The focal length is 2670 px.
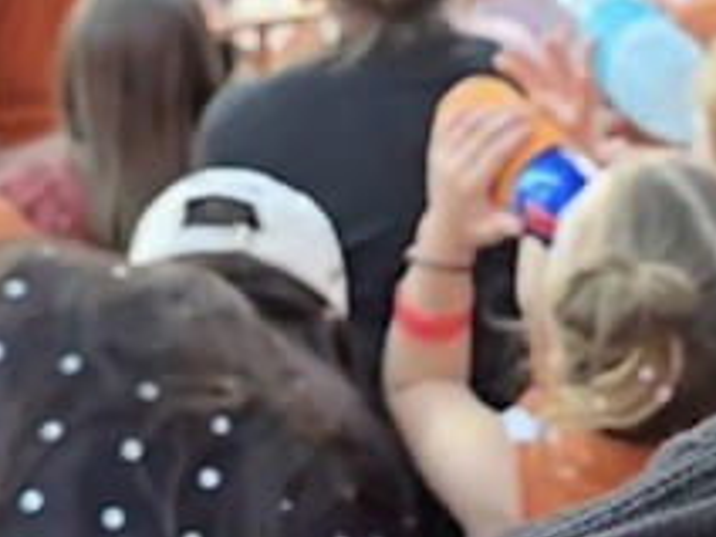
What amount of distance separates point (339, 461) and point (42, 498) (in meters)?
0.19

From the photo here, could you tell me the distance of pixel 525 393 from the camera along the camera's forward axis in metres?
1.98

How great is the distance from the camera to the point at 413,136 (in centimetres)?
235

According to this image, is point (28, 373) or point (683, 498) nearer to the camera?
point (683, 498)

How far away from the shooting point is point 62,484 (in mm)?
1439

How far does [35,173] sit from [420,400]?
0.76m

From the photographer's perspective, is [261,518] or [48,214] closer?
[261,518]

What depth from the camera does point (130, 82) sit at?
2384 mm

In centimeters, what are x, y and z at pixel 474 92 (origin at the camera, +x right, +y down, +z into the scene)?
(10, -15, 229)

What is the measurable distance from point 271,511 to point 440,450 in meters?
0.43

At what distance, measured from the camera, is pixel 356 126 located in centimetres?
236

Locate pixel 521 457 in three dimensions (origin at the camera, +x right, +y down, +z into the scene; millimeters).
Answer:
(115, 133, 1872)

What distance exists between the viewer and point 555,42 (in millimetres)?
2478

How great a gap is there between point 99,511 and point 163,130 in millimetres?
974

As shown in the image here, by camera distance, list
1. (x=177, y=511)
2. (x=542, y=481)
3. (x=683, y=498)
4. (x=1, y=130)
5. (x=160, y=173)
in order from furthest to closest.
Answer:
(x=1, y=130) → (x=160, y=173) → (x=542, y=481) → (x=177, y=511) → (x=683, y=498)

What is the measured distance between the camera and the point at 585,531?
75 centimetres

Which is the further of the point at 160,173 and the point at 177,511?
the point at 160,173

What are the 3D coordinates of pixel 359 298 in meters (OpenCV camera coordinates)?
(0.00, 0.03, 2.23)

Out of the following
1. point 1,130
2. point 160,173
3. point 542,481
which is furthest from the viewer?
point 1,130

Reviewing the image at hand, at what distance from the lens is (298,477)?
1.51 metres

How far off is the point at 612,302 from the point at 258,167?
24.0 inches

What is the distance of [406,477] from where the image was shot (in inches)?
66.4

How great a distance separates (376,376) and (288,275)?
0.33 metres
